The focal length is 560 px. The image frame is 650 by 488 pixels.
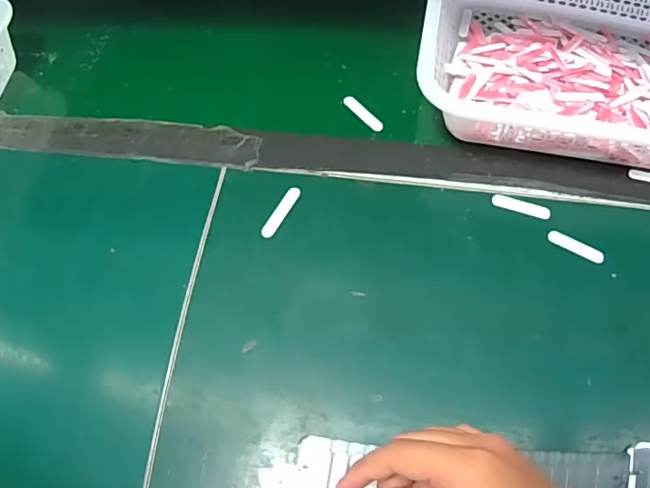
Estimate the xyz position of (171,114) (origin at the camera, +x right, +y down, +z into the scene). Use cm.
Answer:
(-15.9, -12.9, 54.8)

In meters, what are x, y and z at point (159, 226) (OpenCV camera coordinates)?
(-0.148, -0.014, 0.485)

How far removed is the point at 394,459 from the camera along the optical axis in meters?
0.27

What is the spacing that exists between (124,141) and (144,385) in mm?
245

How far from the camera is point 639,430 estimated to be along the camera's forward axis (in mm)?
367

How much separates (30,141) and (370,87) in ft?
1.23

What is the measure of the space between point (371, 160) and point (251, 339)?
0.616 feet

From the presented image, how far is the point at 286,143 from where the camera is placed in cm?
50.9

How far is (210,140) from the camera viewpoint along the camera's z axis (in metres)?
0.52

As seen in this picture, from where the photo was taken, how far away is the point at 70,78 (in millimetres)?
594

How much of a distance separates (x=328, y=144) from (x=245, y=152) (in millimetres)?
77

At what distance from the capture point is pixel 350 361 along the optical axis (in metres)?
0.42

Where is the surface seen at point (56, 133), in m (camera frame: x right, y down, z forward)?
(-0.292, -0.112, 0.547)

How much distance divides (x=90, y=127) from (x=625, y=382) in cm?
55.9

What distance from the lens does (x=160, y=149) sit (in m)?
0.52

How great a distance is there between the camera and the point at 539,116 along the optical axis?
0.45m

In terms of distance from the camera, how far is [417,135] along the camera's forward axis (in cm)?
50.5
